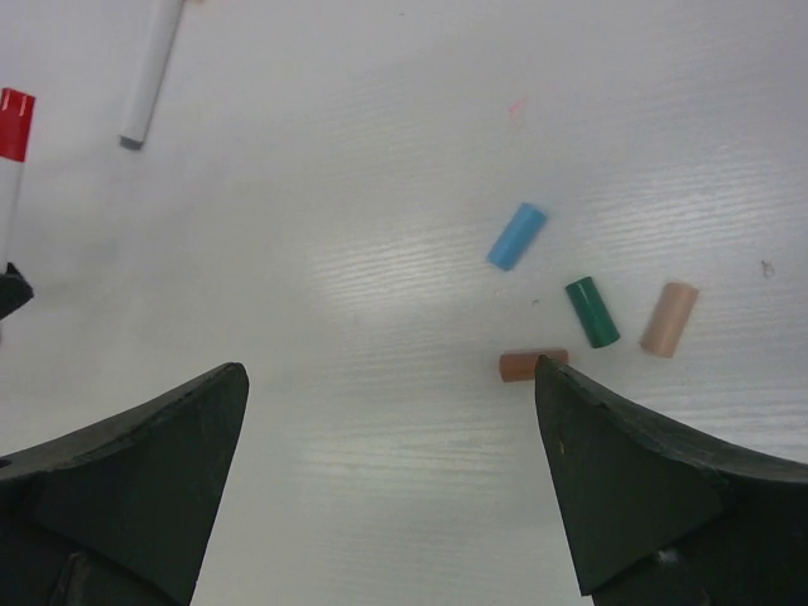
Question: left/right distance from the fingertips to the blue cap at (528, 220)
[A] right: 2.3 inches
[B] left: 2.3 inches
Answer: A

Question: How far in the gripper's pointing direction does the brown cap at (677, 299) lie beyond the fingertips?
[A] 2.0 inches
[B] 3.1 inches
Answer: A

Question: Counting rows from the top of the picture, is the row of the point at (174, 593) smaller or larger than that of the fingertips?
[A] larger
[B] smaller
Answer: A

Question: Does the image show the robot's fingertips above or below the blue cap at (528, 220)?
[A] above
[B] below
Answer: B

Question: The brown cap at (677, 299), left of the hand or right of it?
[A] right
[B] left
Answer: A

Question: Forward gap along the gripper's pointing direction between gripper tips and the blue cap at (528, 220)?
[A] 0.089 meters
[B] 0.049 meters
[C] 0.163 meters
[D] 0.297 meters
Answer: A

